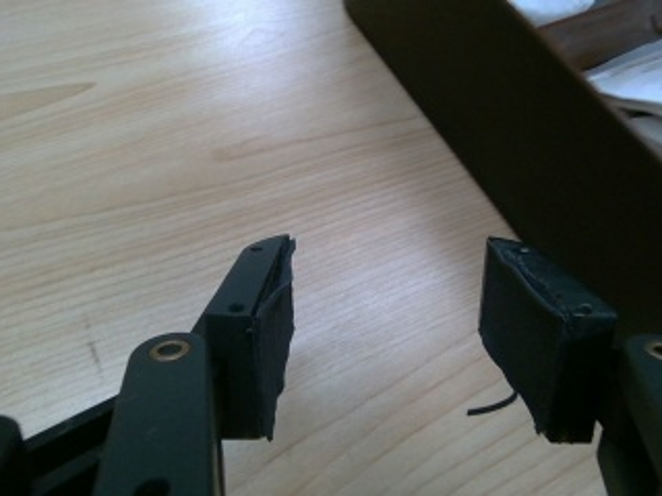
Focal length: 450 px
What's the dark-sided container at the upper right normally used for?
It's normally used for holding or storing smaller items.

What's the as-the-crow-flies distance from the tray at [532, 156] to the spot at pixel [435, 366]?
approximately 7.3 cm

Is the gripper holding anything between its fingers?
No, there's nothing between the fingers.

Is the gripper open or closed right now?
It's open.

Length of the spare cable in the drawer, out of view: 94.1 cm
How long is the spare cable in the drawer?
The spare cable is 94.1 cm long.

Depth to the tray at [532, 156], please.
approximately 13.9 cm

